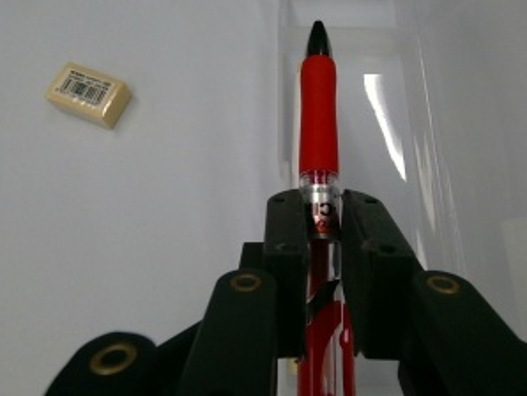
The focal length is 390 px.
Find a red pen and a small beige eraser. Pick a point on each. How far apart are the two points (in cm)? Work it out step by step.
Red pen: pixel (326, 365), depth ≈ 8.3 cm
Small beige eraser: pixel (85, 92), depth ≈ 18.7 cm
Difference across the image ≈ 13.6 cm
Depth difference = 18.7 - 8.3 = 10.4 cm
Distance = √(difference across the image² + depth difference²) = √(13.6² + 10.4²) = 17.1 cm
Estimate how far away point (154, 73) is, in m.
0.21
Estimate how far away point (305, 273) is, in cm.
7.0
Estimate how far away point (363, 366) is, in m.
0.16
